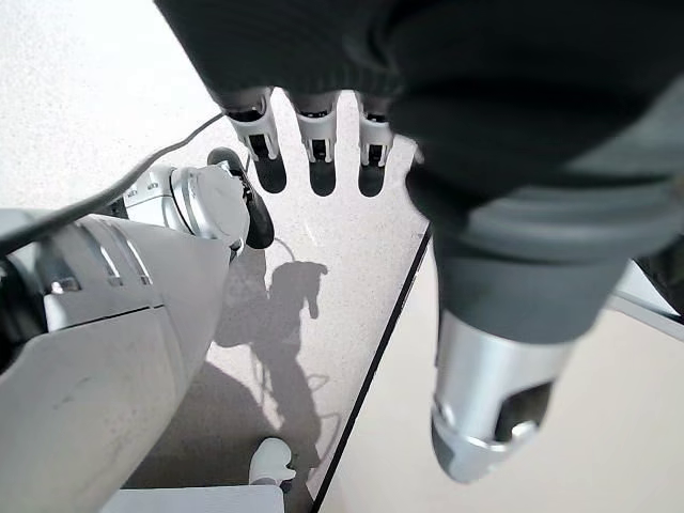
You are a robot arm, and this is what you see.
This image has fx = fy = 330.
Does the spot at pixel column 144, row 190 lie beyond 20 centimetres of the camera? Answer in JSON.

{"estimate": true}

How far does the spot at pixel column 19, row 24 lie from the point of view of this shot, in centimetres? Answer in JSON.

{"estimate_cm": 49.0}

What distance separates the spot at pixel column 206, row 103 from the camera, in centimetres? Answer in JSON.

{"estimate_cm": 58.4}

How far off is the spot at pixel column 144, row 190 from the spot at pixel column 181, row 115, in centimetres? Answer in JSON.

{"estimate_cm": 35.6}

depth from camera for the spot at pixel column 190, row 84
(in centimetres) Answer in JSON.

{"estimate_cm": 57.0}

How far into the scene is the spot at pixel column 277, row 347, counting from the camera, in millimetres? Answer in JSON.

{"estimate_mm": 756}

